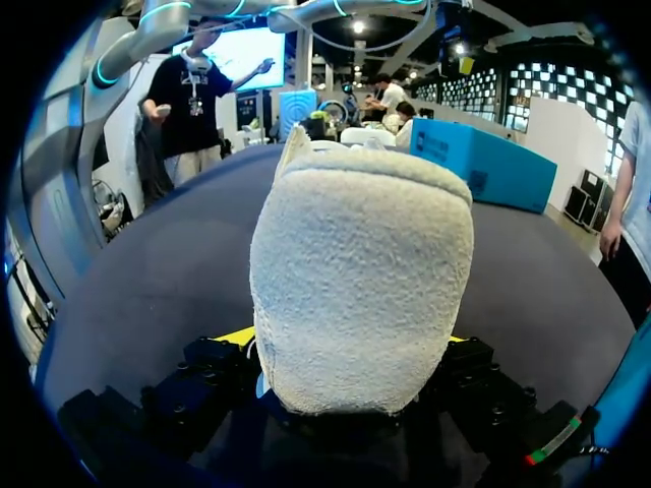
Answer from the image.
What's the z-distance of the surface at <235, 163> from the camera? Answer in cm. 55.5 centimetres
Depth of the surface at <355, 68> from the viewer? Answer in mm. 4373 millimetres
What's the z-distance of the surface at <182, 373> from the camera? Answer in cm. 5.2 centimetres
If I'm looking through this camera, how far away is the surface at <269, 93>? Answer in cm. 323.3 centimetres
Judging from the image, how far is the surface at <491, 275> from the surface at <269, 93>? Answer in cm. 464.3 centimetres
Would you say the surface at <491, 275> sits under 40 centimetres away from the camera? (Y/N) Y
